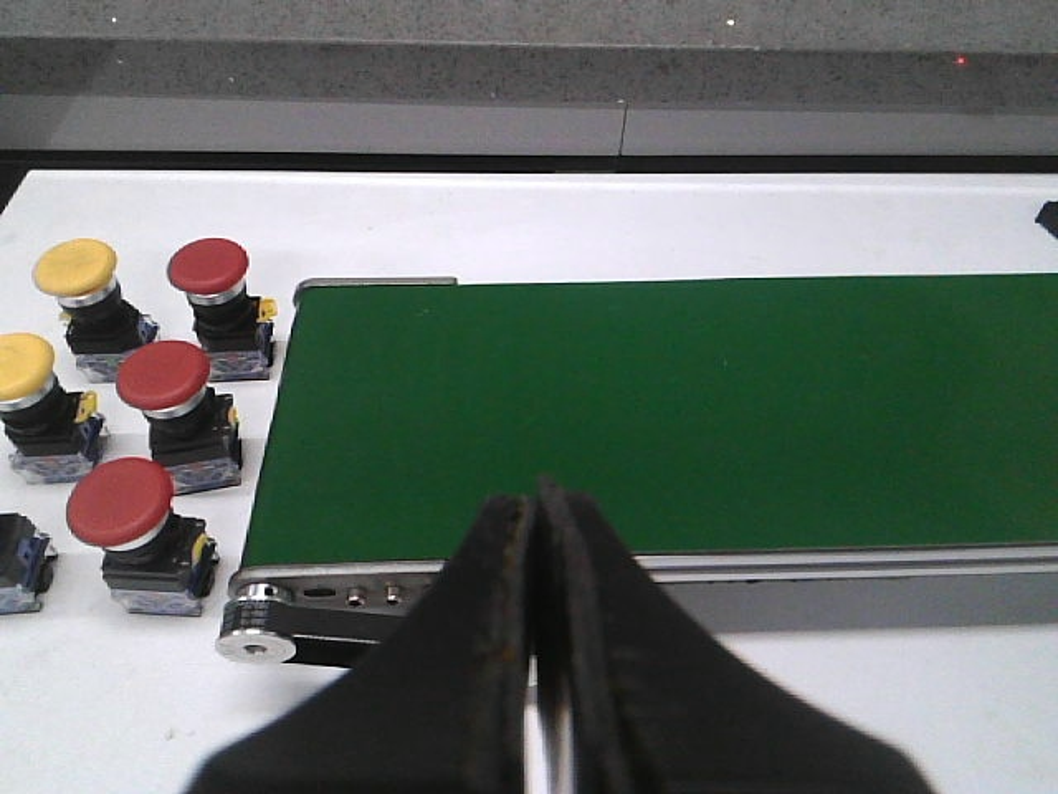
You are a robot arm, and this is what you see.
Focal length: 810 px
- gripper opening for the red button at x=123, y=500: 3.7 centimeters
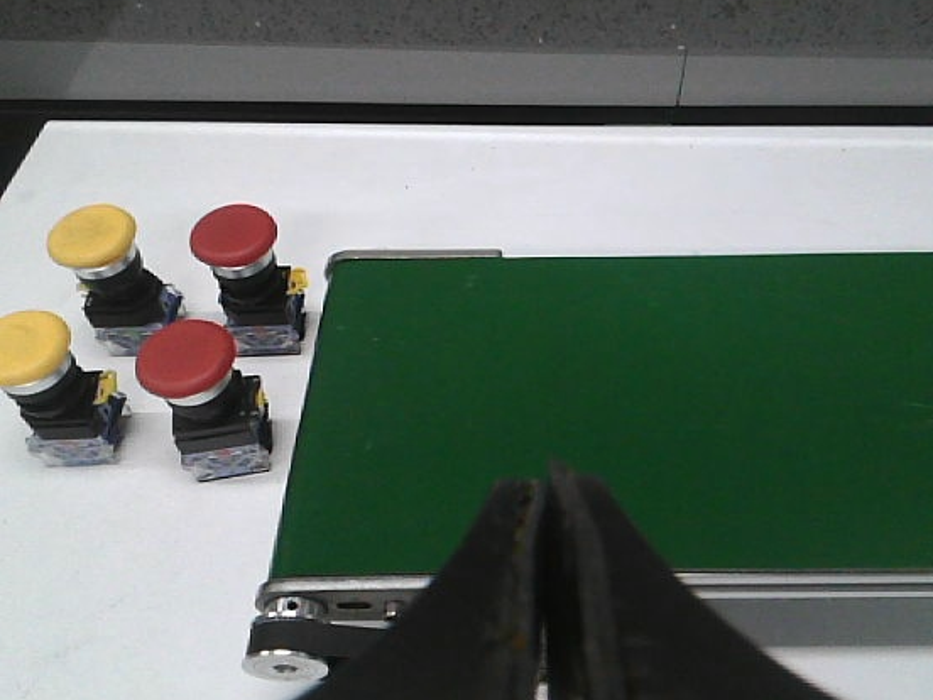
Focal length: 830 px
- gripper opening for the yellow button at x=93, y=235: 3.6 centimeters
